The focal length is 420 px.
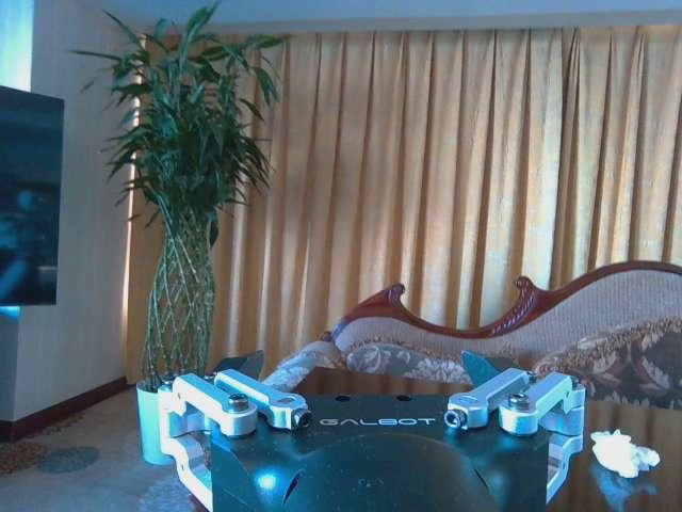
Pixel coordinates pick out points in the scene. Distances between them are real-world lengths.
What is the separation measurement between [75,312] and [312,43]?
83.83 inches

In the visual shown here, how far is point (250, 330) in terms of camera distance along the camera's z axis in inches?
105.60

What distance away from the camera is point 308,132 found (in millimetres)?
2599

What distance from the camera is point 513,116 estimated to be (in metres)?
2.37

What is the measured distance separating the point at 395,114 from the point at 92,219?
1.90 meters

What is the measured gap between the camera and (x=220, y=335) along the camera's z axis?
2704 millimetres

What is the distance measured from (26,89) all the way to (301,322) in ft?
6.14

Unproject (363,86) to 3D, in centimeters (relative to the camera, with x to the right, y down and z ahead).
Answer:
(13.0, -105.5, 253.2)

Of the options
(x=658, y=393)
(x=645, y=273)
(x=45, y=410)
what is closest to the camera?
(x=658, y=393)

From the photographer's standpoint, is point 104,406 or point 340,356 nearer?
point 340,356

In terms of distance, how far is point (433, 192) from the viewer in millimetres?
2469

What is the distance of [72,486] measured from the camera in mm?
1724

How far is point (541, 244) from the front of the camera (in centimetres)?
232.0

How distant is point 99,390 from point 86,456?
708 mm

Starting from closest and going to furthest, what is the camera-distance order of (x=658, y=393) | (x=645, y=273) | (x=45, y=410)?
(x=658, y=393) → (x=645, y=273) → (x=45, y=410)

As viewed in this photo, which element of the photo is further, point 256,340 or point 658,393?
point 256,340

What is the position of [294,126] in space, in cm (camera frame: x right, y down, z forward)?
(-29.8, -84.1, 261.3)

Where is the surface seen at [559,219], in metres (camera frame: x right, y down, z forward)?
(1.220, -0.237, 2.342)

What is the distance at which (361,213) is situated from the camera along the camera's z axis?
2559 millimetres

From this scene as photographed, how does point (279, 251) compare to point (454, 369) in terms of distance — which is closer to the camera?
point (454, 369)

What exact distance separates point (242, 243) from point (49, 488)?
1528mm

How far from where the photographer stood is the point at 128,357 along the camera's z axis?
9.179 feet

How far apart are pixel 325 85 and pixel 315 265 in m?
1.10
